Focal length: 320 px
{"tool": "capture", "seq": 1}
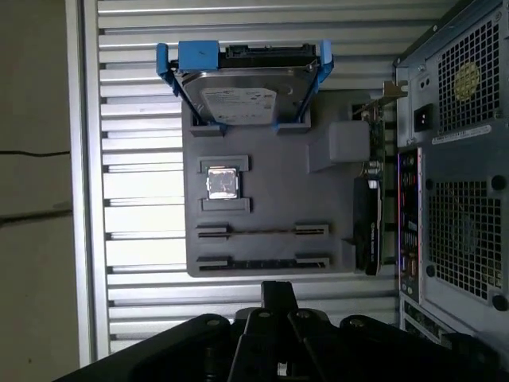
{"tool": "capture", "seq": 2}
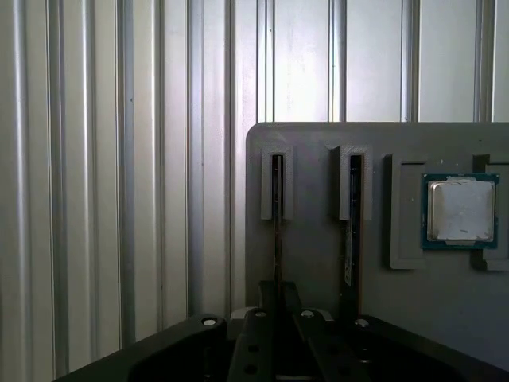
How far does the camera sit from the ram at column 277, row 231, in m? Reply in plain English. The distance from the camera to the ram at column 277, row 231 is 0.16 m.
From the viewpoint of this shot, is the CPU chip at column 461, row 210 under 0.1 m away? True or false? False
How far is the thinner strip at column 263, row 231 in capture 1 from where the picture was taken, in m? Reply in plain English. The thinner strip at column 263, row 231 in capture 1 has a depth from the camera of 0.36 m.
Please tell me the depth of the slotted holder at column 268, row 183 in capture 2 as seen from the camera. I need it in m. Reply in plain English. The slotted holder at column 268, row 183 in capture 2 has a depth from the camera of 0.15 m.
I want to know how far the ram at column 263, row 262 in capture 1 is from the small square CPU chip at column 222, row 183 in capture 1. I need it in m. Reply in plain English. A straight line from the ram at column 263, row 262 in capture 1 to the small square CPU chip at column 222, row 183 in capture 1 would be 0.10 m long.
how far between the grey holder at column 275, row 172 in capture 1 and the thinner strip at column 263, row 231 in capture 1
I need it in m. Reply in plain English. The thinner strip at column 263, row 231 in capture 1 lies at a distance from the grey holder at column 275, row 172 in capture 1 of about 0.07 m.
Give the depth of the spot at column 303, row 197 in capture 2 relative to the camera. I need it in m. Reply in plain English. The depth of the spot at column 303, row 197 in capture 2 is 0.17 m.
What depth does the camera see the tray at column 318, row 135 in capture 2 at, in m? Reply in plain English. The camera depth at the tray at column 318, row 135 in capture 2 is 0.16 m.
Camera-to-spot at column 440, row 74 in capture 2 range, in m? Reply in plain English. The distance between the lens and the spot at column 440, row 74 in capture 2 is 0.17 m.
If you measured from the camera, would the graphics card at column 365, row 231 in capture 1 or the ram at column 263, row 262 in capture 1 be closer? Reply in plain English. Of the graphics card at column 365, row 231 in capture 1 and the ram at column 263, row 262 in capture 1, nearest the camera position is the graphics card.
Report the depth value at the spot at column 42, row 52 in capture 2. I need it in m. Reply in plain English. The estimated depth of the spot at column 42, row 52 in capture 2 from the camera is 0.18 m.
